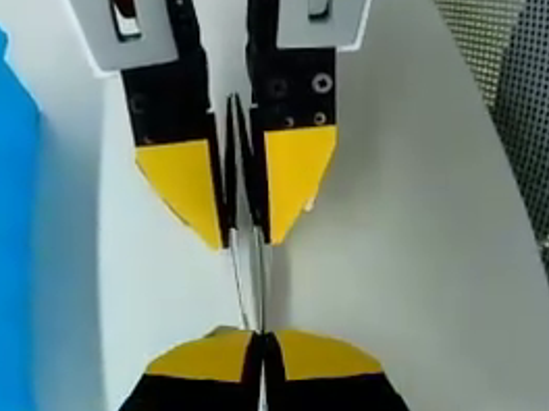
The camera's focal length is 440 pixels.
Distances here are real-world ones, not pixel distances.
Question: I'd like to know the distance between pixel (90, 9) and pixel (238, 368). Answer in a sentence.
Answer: The actual distance between pixel (90, 9) and pixel (238, 368) is close to 9.2 centimeters.

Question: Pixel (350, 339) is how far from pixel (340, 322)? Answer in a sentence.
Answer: The straight-line distance between pixel (340, 322) and pixel (350, 339) is 0.7 centimeters.

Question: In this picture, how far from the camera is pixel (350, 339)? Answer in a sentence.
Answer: The estimated depth of pixel (350, 339) from the camera is 14.5 centimeters.

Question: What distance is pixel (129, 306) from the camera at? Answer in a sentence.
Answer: From where the picture was taken, pixel (129, 306) is about 14.8 centimeters away.

